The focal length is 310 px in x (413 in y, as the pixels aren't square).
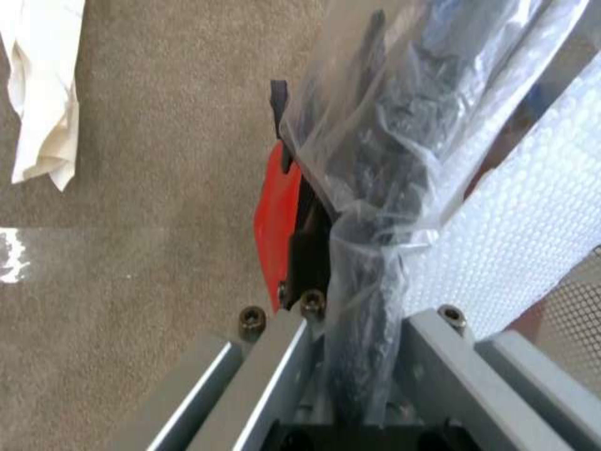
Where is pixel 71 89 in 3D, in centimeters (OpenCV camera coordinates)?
(-24.3, -10.9, 32.2)

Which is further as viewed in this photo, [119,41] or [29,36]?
[119,41]

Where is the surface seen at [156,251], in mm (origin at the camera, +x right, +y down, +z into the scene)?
(-171, 23, 366)

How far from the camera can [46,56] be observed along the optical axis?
0.313 m

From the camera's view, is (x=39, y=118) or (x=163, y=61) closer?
(x=39, y=118)

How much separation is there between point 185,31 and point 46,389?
1.148ft

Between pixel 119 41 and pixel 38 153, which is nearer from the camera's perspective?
pixel 38 153

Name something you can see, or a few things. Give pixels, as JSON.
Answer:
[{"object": "bunched liner", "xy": [369, 207]}, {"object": "red wall", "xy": [275, 232]}]

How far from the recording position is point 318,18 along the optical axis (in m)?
0.466

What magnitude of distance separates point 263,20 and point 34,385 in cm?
43.1

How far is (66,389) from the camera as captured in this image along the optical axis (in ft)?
1.090

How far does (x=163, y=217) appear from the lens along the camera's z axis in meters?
0.371

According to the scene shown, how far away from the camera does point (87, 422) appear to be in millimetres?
339

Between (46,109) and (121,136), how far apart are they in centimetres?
7.0

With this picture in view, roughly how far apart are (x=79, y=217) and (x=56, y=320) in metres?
0.087

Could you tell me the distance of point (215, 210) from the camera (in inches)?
15.68

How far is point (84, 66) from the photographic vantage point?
0.348m

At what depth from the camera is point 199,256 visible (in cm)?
38.6
